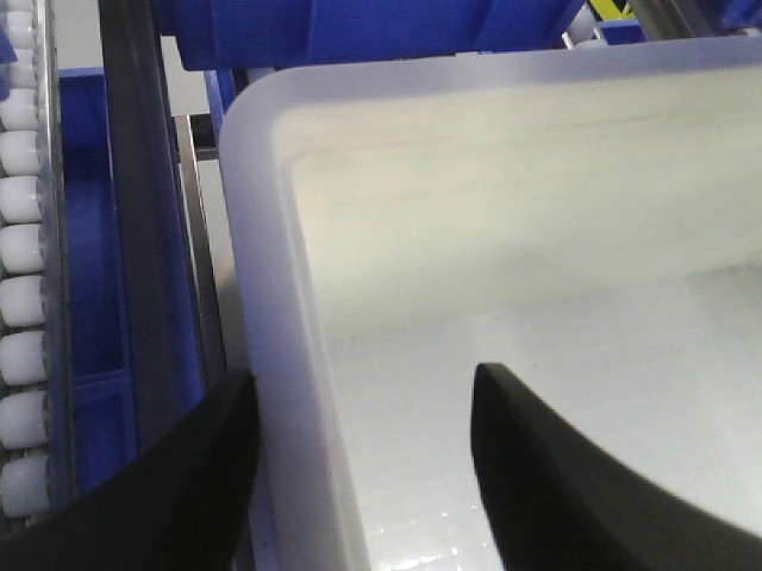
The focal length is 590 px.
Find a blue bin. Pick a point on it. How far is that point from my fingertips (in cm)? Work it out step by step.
Where the fingertips would meet: pixel (369, 406), depth ≈ 12.0 cm
Blue bin: pixel (223, 35), depth ≈ 42.1 cm
Ahead = object depth - fingertip depth = 42.1 - 12.0 = 30.1 cm
Right of the fingertips ≈ -10.3 cm
Down from the fingertips ≈ -19.0 cm
Distance = sqrt(ahead^2 + right^2 + down^2) = sqrt(30.1^2 + (-10.3)^2 + (-19.0)^2) = 37.1 cm
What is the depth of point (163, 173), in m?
0.364
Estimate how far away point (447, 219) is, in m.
0.241
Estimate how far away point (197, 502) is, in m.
0.079
